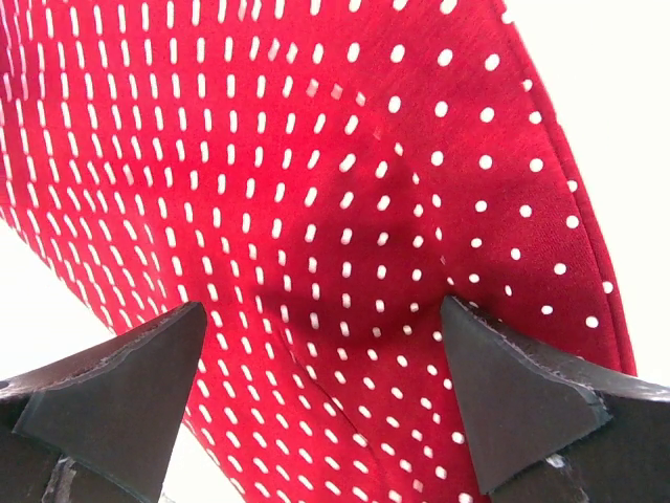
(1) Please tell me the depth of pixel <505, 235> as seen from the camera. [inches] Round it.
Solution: about 5 in
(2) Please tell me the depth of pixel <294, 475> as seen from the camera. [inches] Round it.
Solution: about 8 in
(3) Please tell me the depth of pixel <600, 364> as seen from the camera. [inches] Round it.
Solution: about 5 in
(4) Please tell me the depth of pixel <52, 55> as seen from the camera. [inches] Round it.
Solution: about 7 in
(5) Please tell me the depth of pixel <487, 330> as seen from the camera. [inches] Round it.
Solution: about 4 in
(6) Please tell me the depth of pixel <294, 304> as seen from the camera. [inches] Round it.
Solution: about 7 in
